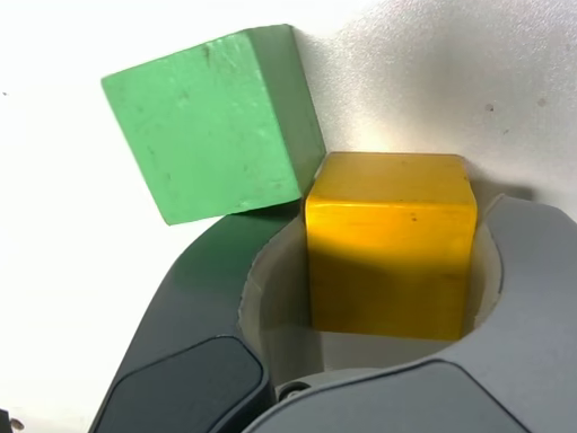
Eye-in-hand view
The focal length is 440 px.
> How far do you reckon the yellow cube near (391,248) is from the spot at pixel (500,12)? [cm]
7.0cm
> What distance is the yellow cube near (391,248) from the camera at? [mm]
103mm
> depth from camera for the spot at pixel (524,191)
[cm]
13.3cm
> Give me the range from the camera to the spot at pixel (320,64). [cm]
13.1cm
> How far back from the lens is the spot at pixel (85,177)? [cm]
16.8cm
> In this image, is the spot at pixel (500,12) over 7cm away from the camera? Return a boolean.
true
